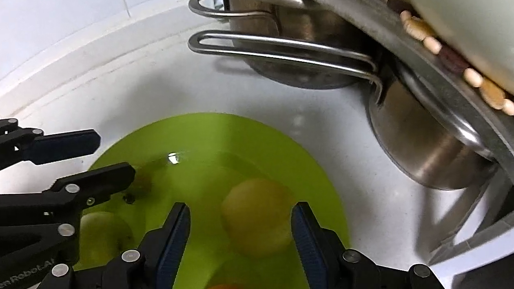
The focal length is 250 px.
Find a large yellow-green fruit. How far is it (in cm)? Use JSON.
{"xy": [256, 210], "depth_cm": 14.1}
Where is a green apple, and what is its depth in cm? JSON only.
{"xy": [104, 236], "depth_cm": 13.2}
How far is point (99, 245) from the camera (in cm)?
12.8
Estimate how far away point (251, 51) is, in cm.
19.0
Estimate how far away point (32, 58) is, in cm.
26.3
